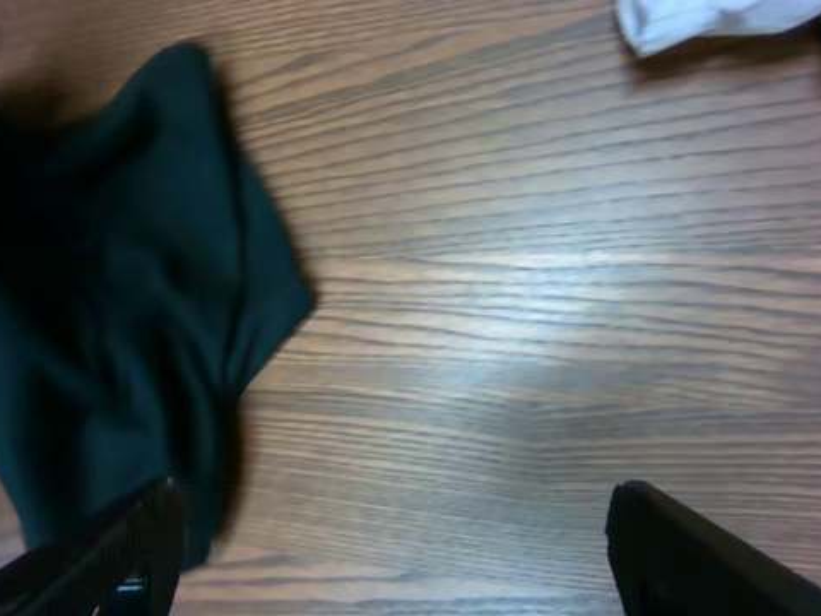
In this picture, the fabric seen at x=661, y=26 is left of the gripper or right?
Right
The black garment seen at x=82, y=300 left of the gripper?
Yes
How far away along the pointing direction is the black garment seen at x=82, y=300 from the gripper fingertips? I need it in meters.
About 0.230 meters
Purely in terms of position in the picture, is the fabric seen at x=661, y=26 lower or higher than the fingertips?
Higher
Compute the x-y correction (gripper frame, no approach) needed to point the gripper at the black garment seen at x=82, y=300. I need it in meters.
0.190 meters left, then 0.064 meters down
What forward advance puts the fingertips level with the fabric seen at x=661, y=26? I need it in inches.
About 7.3 inches
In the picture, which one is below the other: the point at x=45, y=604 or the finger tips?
The point at x=45, y=604
